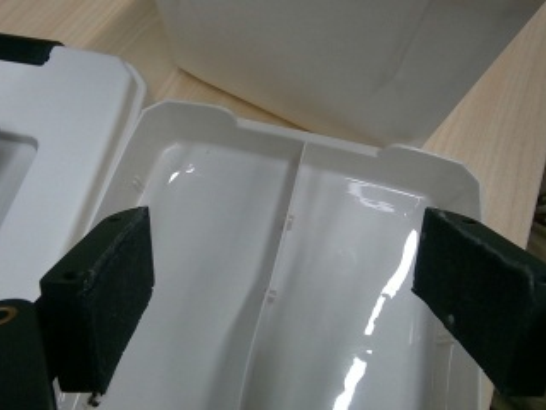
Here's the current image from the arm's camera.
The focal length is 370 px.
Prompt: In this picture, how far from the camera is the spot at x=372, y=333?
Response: 18.0 cm

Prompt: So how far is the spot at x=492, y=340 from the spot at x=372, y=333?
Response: 10.7 cm

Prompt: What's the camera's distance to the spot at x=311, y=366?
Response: 17.3 cm

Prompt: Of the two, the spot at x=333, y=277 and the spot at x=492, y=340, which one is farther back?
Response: the spot at x=333, y=277

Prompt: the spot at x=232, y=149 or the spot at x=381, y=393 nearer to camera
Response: the spot at x=381, y=393

